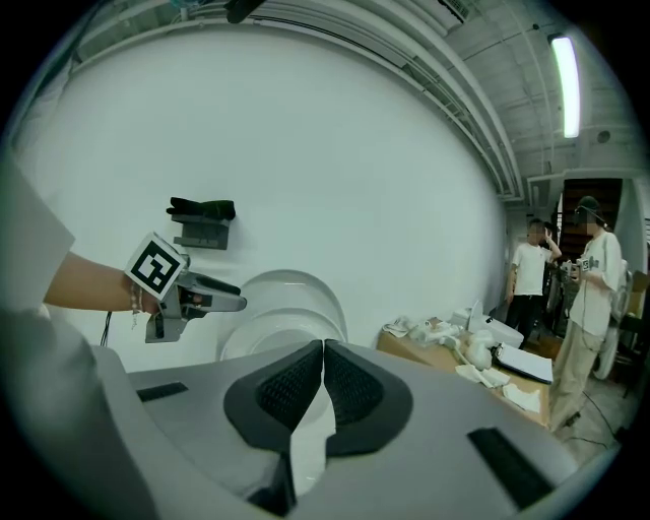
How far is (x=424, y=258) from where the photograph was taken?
84.6cm

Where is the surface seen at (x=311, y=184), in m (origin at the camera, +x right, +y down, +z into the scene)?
(-0.059, -0.311, 0.567)

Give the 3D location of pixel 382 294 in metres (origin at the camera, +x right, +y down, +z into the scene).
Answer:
(0.283, 0.158, 0.737)

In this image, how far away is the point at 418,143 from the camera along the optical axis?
31.59 inches

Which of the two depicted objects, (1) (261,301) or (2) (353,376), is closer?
(2) (353,376)

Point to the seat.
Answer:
(266, 334)

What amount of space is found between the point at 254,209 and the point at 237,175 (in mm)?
148

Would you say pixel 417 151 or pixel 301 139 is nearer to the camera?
pixel 301 139

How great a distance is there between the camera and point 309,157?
55.4cm

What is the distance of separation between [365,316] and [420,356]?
310 millimetres

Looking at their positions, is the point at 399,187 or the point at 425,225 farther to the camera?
the point at 425,225

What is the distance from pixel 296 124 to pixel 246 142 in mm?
229

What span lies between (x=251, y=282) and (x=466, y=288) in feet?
5.747

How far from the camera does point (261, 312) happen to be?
37.4 centimetres

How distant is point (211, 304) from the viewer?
8.21 inches

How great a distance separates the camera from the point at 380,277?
72.3 cm

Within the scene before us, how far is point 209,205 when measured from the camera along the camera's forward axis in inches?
14.00

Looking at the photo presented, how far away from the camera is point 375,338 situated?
0.750 metres
